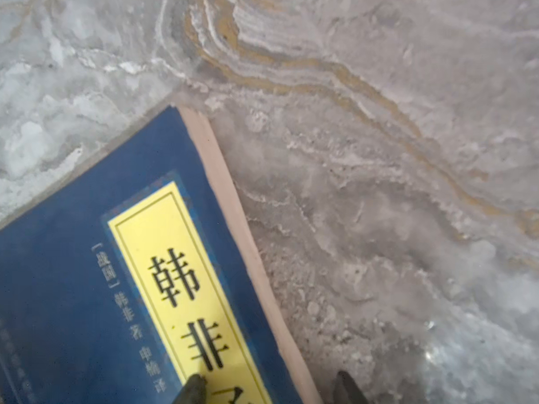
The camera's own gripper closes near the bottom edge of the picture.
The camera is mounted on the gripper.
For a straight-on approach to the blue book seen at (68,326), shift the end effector 70mm left and 7mm up.
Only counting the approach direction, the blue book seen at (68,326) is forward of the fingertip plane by 18mm.
